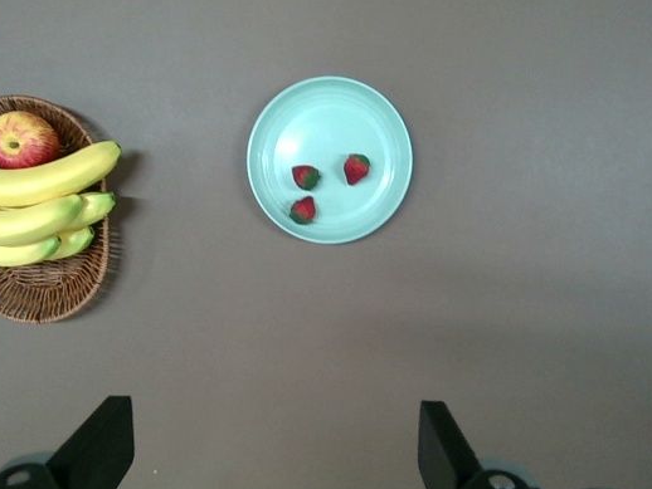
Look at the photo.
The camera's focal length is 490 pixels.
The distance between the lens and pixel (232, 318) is 63 centimetres.
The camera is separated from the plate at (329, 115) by 59 centimetres.
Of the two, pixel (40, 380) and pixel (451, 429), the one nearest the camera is pixel (451, 429).
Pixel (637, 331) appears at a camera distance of 65 centimetres.
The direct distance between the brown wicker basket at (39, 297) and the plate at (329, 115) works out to 43 centimetres.
